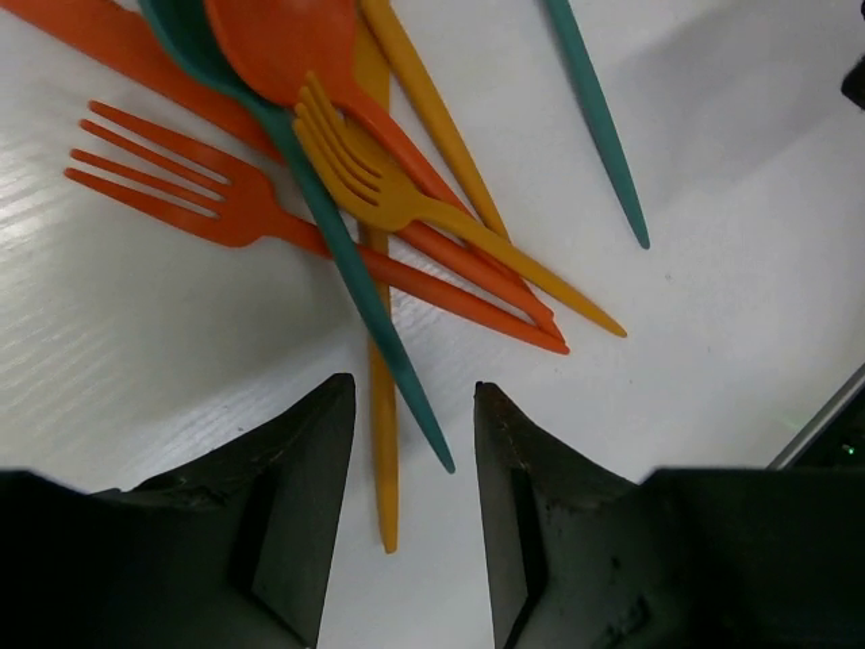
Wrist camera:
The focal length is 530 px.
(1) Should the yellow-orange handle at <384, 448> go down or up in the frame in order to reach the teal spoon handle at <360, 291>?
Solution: up
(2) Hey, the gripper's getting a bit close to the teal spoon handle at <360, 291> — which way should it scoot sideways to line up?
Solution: left
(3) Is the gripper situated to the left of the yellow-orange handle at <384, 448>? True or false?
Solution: false
